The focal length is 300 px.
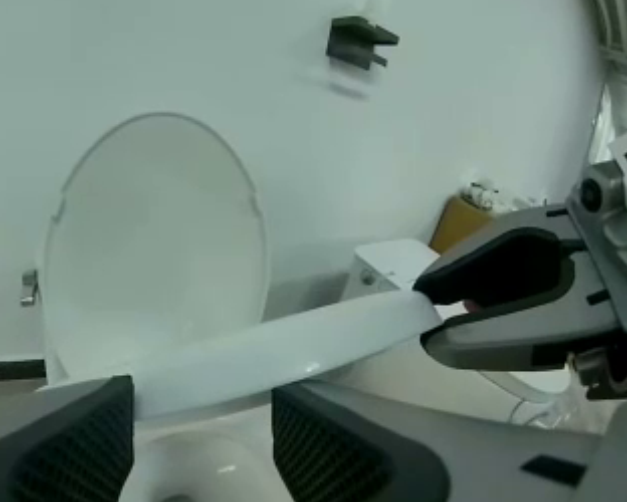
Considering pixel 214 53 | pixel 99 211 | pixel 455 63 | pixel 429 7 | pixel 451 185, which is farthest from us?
pixel 451 185

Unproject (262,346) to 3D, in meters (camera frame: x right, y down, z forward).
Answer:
(-0.016, 0.032, 0.101)

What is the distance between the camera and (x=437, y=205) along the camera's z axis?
1399 mm

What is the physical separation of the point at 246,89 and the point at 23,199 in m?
0.575

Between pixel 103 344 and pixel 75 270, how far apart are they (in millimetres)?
127

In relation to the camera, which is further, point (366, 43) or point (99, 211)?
point (366, 43)

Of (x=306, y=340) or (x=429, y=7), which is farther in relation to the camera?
(x=429, y=7)

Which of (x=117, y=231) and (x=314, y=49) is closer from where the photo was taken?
(x=117, y=231)

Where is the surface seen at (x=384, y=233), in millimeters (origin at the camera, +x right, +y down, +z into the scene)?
(281, -65, 1250)

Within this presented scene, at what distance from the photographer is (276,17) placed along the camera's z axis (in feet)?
1.978

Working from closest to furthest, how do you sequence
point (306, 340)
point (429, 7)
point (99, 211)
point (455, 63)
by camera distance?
1. point (306, 340)
2. point (99, 211)
3. point (429, 7)
4. point (455, 63)

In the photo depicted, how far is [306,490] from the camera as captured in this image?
0.079 m

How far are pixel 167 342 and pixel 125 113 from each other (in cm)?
47.1

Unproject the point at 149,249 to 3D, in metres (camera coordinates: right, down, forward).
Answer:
(-0.224, 0.001, 0.380)

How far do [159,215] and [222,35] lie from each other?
0.463 metres

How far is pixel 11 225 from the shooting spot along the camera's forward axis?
43.8cm

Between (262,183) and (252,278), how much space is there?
378 mm

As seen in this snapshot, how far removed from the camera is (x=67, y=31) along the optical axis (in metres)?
0.354

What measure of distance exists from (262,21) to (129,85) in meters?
0.341

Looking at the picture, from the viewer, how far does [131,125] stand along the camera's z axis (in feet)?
1.025

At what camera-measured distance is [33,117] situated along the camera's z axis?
1.261ft

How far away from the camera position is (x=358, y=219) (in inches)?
43.72

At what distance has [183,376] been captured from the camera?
92mm
